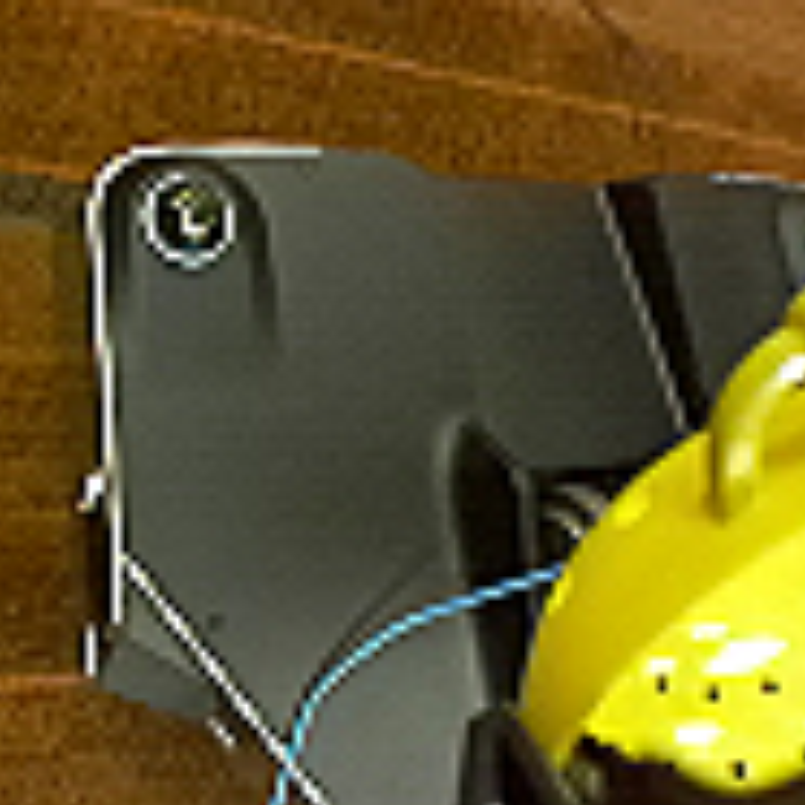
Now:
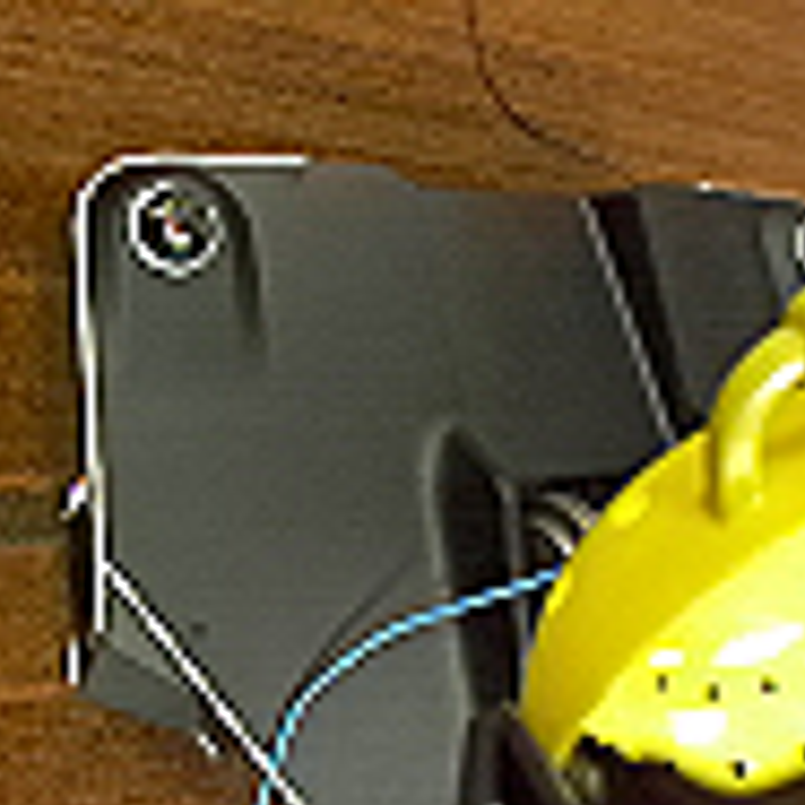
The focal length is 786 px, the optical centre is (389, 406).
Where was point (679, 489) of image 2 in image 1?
on the gripper
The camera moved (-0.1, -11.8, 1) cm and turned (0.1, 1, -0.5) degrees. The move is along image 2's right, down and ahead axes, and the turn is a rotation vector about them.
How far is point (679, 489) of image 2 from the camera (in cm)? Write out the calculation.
Match in image 1: it moves with the camera, so can't triangulate
Depth by eye ≈ 15.3 cm
